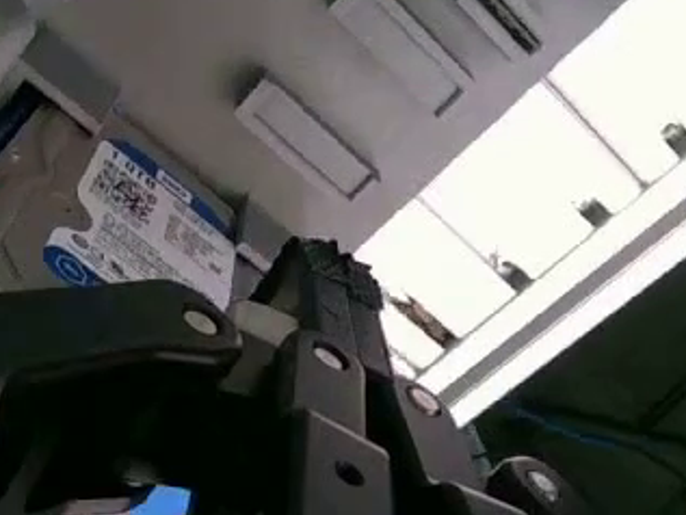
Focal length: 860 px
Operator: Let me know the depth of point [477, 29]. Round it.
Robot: 0.31 m
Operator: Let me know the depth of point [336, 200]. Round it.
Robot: 0.32 m
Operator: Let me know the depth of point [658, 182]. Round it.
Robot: 0.35 m
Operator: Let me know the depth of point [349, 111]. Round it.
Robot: 0.32 m
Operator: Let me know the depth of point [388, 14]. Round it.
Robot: 0.30 m
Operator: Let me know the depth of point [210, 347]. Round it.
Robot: 0.11 m
